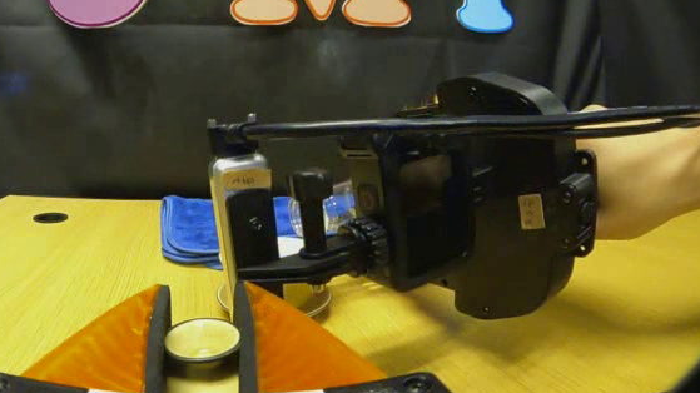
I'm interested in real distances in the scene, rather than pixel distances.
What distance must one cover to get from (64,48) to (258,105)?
35.8 centimetres

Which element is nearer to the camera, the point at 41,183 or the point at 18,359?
the point at 18,359

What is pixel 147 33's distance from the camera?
0.527 meters

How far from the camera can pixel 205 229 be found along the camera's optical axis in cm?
43.5

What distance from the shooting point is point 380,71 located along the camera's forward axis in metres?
0.704

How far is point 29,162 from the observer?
1.714ft

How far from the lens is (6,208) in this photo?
45.5 cm

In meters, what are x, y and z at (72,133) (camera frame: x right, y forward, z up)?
(-0.459, 0.542, 0.107)

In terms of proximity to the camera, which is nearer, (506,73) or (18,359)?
(18,359)

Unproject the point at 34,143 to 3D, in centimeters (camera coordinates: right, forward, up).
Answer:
(-52.6, 51.6, 8.2)

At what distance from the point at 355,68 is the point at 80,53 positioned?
0.484 m

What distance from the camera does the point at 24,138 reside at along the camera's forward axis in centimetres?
50.5

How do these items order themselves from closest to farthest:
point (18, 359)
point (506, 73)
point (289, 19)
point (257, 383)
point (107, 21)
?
point (257, 383)
point (18, 359)
point (107, 21)
point (289, 19)
point (506, 73)

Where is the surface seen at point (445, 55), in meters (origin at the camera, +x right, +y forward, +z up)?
(0.206, 0.744, 0.297)

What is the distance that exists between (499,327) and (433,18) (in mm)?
655

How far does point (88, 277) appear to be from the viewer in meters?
0.315

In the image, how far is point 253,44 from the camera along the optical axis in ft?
1.972

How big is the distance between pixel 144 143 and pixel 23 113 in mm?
230

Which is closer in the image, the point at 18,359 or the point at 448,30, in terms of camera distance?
the point at 18,359

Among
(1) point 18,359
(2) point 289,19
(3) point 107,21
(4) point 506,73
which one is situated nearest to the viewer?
(1) point 18,359

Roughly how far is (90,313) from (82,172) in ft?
1.438

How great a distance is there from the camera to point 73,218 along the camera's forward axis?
47.4 centimetres

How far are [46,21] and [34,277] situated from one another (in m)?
0.507
